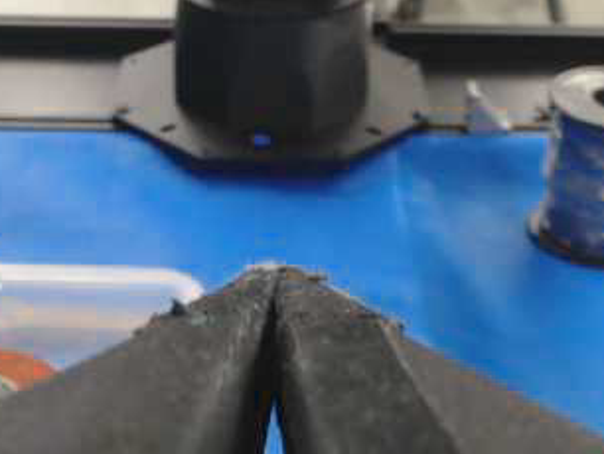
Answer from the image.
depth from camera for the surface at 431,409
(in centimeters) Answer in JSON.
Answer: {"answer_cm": 11}
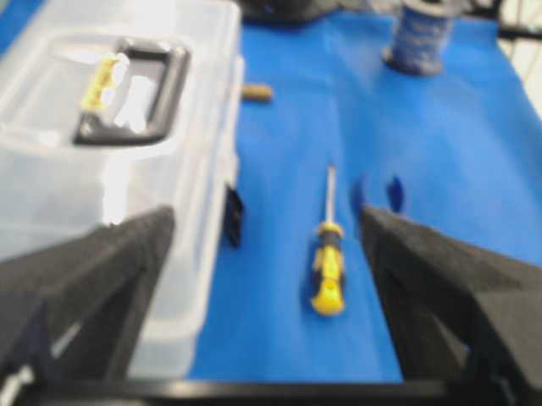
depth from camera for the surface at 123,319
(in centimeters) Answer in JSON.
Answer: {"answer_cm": 13}
